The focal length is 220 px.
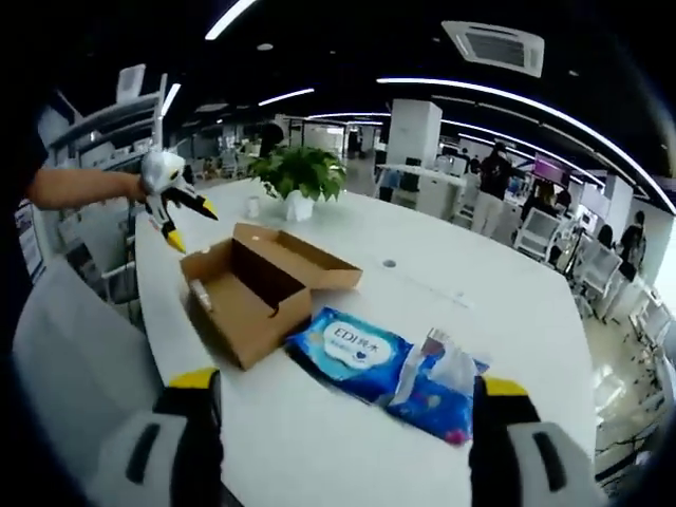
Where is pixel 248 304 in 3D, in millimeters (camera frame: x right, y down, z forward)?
(-209, 70, 431)

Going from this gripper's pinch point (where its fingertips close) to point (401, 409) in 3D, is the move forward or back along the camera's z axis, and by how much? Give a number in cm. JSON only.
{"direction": "forward", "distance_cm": 12.6}

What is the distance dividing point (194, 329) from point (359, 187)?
196.77 inches

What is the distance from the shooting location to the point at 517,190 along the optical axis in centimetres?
371.7

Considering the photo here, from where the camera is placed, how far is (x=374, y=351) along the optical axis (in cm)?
32.1

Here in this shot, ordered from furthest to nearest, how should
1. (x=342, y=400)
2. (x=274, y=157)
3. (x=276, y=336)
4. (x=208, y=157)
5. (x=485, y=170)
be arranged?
1. (x=208, y=157)
2. (x=485, y=170)
3. (x=274, y=157)
4. (x=276, y=336)
5. (x=342, y=400)

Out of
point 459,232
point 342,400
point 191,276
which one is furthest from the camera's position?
point 459,232

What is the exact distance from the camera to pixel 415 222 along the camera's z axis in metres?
0.959

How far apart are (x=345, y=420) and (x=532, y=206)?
2.619 meters

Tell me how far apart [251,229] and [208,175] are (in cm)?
593.5

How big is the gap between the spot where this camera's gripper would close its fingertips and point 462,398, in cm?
19.6

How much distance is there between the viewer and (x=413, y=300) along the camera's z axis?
49.2 centimetres

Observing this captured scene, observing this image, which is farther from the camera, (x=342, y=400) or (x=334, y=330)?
(x=334, y=330)

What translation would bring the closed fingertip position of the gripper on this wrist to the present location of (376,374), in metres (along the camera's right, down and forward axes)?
(0.028, 0.088, 0.157)

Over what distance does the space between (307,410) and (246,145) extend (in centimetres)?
701.1

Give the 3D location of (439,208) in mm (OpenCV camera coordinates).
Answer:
(1334, -916, 2964)

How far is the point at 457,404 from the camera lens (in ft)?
0.729

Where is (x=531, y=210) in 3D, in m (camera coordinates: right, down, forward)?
(1.910, -0.633, 1.669)

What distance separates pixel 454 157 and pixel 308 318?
224.27 inches

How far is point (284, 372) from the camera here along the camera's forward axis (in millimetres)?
315

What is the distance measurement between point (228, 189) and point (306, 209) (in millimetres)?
964

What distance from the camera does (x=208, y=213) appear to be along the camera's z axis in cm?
36.7

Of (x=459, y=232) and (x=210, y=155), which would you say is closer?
(x=459, y=232)

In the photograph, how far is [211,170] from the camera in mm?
4707

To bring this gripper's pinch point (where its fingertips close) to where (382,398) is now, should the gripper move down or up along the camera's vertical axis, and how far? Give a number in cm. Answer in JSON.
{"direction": "down", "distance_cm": 12.3}

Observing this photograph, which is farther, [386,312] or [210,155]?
[210,155]

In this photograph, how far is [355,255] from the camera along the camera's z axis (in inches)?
25.61
